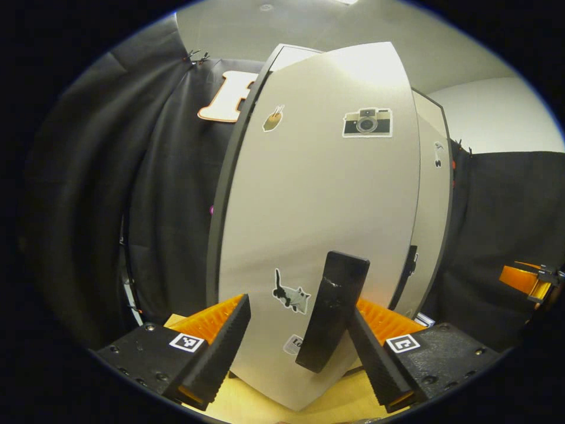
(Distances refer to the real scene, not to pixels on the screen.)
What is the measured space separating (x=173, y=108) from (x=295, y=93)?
0.557 m

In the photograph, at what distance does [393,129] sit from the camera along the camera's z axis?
0.131 meters

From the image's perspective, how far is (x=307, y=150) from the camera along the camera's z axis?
191 millimetres

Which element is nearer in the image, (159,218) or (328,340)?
(328,340)

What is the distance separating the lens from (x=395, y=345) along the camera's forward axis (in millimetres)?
56

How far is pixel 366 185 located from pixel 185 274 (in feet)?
2.198

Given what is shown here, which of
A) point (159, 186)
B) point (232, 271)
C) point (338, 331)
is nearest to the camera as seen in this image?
point (338, 331)

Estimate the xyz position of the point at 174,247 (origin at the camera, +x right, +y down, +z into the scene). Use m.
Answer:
(-0.374, 0.133, 0.563)

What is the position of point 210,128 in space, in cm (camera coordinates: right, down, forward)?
(-24.7, -31.8, 54.7)

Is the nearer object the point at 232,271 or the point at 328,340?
the point at 328,340

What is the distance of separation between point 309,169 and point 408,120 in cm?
11.5

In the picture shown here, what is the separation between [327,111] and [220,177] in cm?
18.2

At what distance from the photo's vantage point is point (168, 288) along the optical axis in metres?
0.567

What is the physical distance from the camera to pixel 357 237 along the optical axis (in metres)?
0.147

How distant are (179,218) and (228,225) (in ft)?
1.312

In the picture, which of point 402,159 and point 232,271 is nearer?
point 402,159

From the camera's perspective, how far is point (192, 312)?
23.69 inches

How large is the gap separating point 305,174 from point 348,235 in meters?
0.083

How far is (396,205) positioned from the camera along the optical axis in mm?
128

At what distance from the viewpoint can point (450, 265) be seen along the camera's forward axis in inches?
23.59

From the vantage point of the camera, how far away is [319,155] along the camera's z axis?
0.590 ft

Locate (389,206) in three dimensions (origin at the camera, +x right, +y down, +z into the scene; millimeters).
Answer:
(84, -5, 132)

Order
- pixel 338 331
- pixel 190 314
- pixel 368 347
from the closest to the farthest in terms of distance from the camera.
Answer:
1. pixel 368 347
2. pixel 338 331
3. pixel 190 314
